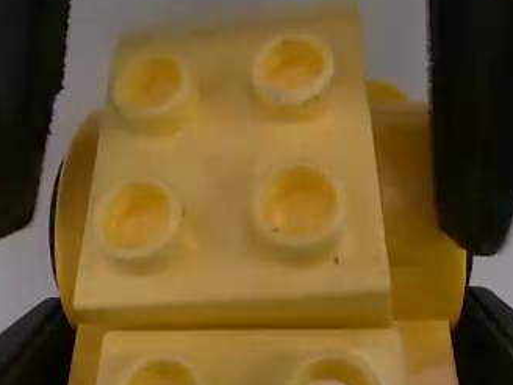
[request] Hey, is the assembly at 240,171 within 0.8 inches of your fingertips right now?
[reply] no
